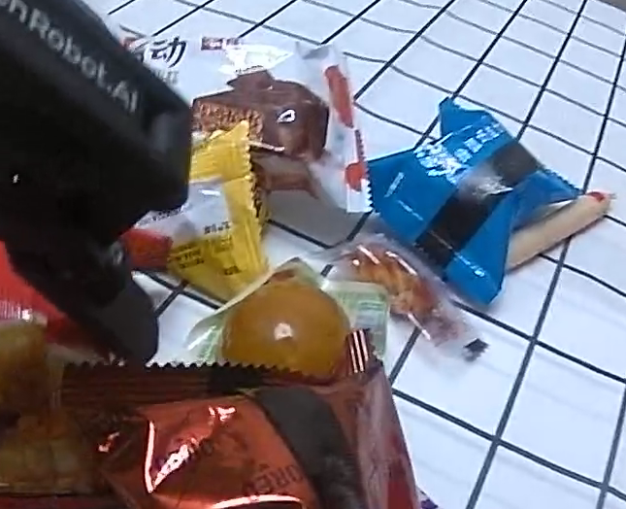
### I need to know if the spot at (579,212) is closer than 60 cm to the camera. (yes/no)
yes

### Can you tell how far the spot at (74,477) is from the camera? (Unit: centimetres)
14.8 cm

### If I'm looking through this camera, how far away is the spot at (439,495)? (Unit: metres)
0.189 m

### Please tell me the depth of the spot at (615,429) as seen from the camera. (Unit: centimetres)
21.3 cm

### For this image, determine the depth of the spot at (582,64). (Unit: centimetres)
40.3 cm

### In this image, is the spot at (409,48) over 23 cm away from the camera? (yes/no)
yes

